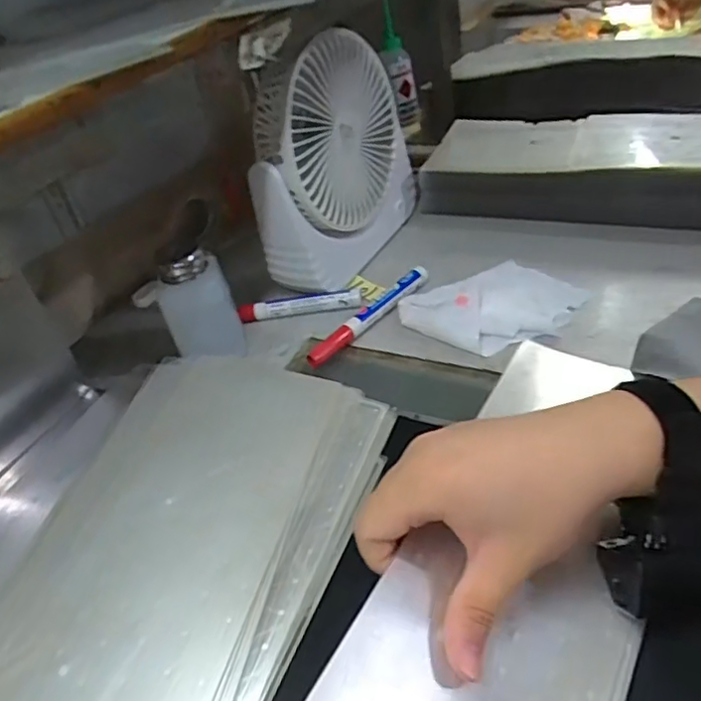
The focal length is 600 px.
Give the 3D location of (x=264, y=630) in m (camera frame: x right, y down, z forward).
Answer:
(-0.044, 0.142, 0.308)

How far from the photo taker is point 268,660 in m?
0.298

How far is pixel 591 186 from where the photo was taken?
0.549m

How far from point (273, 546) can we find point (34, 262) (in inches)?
17.19

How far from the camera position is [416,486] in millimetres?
279

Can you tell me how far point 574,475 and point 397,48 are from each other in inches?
29.67

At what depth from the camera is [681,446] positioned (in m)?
0.270

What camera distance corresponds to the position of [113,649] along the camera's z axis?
0.295 meters

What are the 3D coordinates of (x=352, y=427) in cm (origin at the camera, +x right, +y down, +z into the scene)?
(0.2, 5.3, 42.0)

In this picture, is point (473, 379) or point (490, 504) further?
point (473, 379)

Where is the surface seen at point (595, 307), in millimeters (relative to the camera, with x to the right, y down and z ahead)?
(197, -35, 486)

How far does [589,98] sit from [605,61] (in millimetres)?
44

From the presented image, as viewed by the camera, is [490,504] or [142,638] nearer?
[490,504]

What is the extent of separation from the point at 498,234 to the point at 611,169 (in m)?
0.118

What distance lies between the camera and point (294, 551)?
1.126 ft

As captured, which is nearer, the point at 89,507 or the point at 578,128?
the point at 89,507

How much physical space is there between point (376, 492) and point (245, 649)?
0.335 ft

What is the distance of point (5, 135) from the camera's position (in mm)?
262

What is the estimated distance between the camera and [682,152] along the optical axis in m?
0.549

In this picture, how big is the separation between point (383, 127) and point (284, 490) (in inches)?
14.85

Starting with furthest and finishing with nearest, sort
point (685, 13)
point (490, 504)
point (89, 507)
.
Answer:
1. point (685, 13)
2. point (89, 507)
3. point (490, 504)

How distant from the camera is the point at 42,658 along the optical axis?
29.5 cm

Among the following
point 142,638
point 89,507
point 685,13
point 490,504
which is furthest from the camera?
point 685,13
